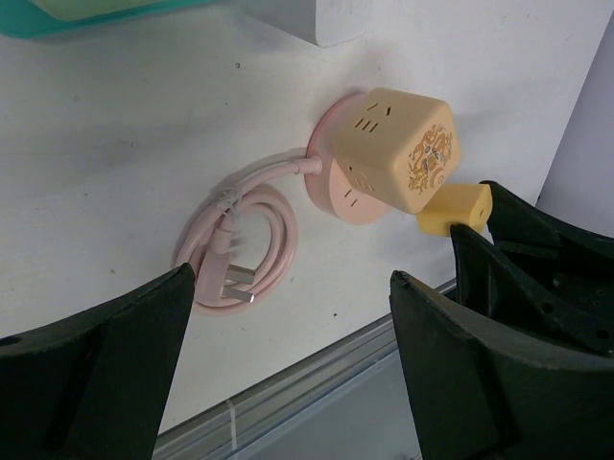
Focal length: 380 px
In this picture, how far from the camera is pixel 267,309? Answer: 0.325 metres
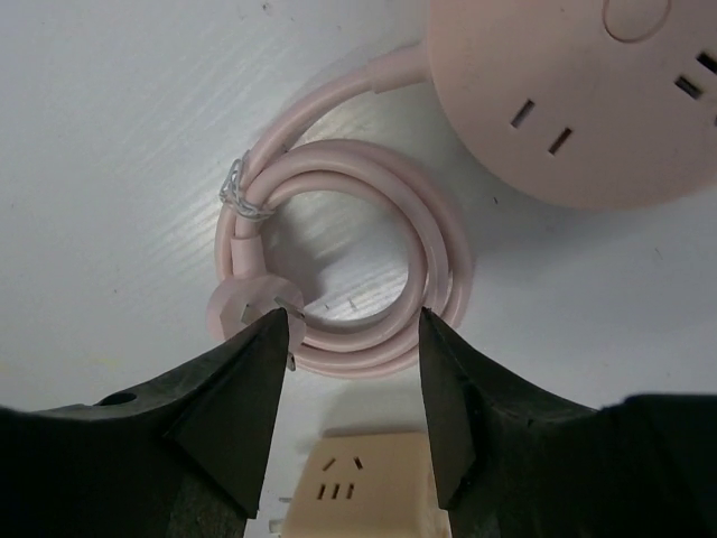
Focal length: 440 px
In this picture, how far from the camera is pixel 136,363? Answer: 0.220 metres
